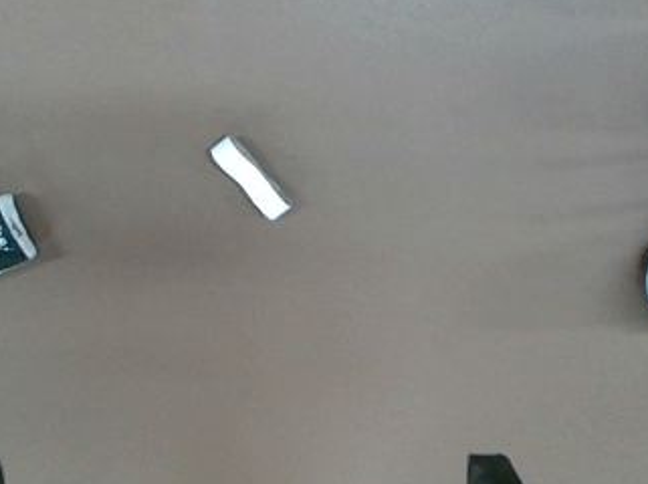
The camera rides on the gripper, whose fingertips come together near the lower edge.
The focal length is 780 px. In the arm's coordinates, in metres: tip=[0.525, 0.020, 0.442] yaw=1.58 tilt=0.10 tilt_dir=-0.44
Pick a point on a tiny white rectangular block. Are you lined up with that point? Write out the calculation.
Tiny white rectangular block: at (229, 152)
Spot straight below the gripper: (295, 141)
Offset right in the image ≈ -0.049 m
Offset up in the image ≈ -0.005 m
Image right, in the arm's axes = (cos(yaw), sin(yaw)) = (cos(1.58), sin(1.58)) = (-0.009, 1.000)
Image up, in the arm's axes = (-sin(yaw), cos(yaw)) = (-1.000, -0.009)
Move = offset right × image right + offset up × image up = -0.049 × (-0.009, 1.000) + (-0.005) × (-1.000, -0.009) = (0.005, -0.049) m
Goal = tip + move = (0.525, 0.020) + (0.005, -0.049) = (0.530, -0.029) m
Length of the move = √(0.005² + (-0.049)²) = 0.049 m
Lined up (within 0.02 m)? 0.049 ≥ 0.02, so no
